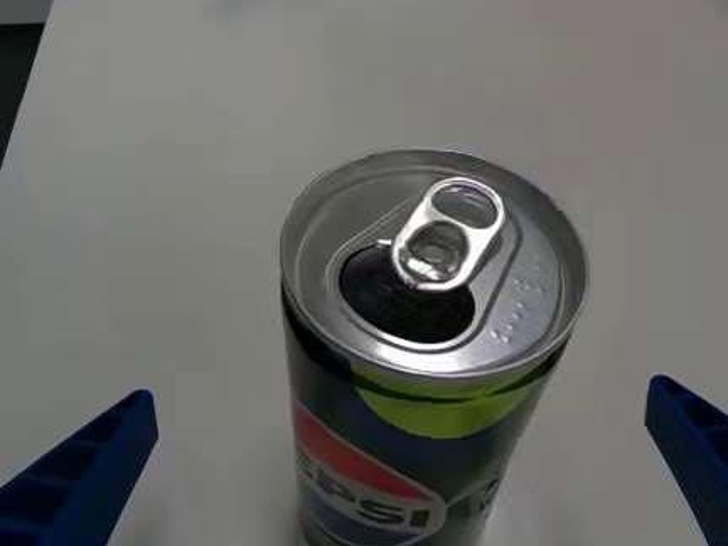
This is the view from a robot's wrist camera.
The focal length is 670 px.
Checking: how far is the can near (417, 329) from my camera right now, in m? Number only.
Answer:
0.10
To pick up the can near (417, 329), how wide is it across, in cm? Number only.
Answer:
5
